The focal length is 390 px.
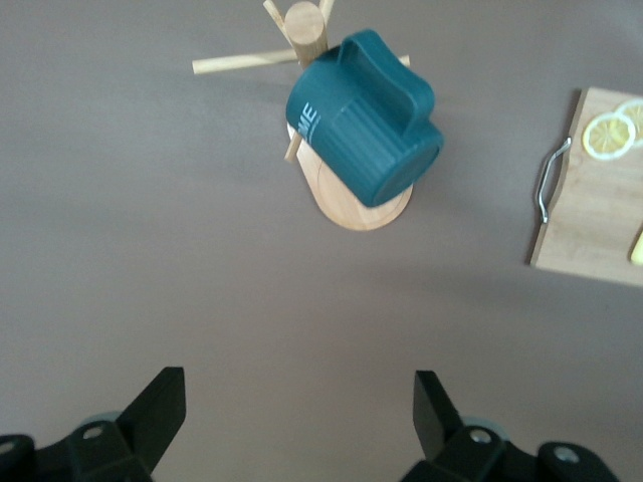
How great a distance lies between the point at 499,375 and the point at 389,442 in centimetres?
20.2

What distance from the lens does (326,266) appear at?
564 millimetres

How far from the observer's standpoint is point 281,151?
53.4 centimetres

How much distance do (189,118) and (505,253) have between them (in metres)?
0.479

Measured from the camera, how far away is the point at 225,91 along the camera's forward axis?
20.55 inches

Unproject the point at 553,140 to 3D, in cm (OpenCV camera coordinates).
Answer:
(30.5, -14.0, 51.6)

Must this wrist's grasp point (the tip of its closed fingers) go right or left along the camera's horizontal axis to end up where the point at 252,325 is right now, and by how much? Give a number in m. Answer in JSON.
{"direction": "left", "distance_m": 0.098}

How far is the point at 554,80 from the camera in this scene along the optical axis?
0.500m

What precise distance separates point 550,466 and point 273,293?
1.639 feet

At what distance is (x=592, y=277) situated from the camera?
1.810 ft

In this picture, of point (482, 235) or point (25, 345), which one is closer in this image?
point (482, 235)

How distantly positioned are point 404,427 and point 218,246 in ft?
1.317

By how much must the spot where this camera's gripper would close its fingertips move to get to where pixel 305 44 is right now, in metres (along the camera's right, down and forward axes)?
(-0.001, -0.186, 0.075)

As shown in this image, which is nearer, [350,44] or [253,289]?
[350,44]

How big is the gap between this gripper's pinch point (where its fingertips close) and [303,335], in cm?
42.9

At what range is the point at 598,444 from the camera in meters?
0.603

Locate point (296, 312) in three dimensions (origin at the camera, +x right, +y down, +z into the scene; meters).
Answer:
(-0.041, 0.100, 0.579)

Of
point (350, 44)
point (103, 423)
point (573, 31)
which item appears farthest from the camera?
point (573, 31)

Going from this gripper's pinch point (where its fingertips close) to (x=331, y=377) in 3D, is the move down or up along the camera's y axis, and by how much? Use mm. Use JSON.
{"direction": "down", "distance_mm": 140}

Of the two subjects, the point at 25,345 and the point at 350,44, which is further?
the point at 25,345

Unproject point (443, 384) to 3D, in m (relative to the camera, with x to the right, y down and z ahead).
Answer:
(0.182, 0.212, 0.593)

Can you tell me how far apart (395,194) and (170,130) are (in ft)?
1.214

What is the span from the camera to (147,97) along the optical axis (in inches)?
20.71

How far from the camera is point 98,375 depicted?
613mm

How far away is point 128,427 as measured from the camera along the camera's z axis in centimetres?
11.4

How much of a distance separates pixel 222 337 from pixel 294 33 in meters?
0.467

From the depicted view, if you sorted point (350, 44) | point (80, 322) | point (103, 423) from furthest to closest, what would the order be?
1. point (80, 322)
2. point (350, 44)
3. point (103, 423)
